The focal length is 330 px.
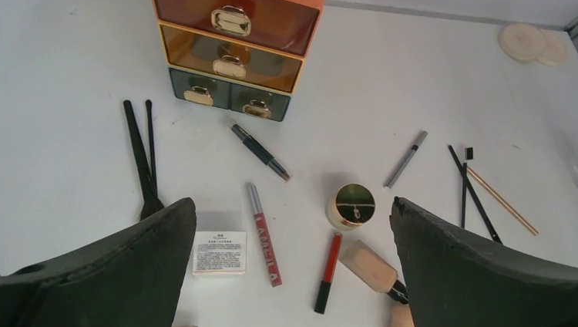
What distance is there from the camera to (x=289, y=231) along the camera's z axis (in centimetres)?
44.4

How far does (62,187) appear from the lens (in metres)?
0.413

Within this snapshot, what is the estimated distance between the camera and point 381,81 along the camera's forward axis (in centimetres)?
57.4

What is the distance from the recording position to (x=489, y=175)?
0.539 metres

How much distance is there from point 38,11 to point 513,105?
0.818 meters

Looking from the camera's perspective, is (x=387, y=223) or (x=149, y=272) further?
(x=387, y=223)

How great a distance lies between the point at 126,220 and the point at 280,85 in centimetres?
25.4

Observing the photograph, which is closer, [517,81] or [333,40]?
[333,40]

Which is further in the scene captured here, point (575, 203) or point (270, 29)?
point (575, 203)

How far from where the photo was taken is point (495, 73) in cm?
63.7

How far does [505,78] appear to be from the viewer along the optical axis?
2.091 feet

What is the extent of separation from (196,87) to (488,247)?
1.384ft

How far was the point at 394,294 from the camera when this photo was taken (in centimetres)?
41.6

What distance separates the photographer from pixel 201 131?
476 millimetres

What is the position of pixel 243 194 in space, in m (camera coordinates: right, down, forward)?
(-0.062, 0.043, 0.452)

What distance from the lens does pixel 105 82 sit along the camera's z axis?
0.478 metres

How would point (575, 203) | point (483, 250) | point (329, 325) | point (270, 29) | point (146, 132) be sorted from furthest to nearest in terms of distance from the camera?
1. point (575, 203)
2. point (146, 132)
3. point (329, 325)
4. point (270, 29)
5. point (483, 250)

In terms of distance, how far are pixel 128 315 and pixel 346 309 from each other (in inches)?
14.82

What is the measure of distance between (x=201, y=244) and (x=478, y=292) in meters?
0.327

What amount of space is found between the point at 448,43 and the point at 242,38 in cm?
47.7

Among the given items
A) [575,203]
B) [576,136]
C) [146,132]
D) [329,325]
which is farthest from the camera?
[576,136]

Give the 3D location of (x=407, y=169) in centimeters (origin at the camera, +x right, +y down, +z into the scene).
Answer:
(18.6, 0.9, 51.5)

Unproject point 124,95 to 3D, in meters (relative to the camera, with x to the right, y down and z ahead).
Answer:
(-0.234, -0.097, 0.476)
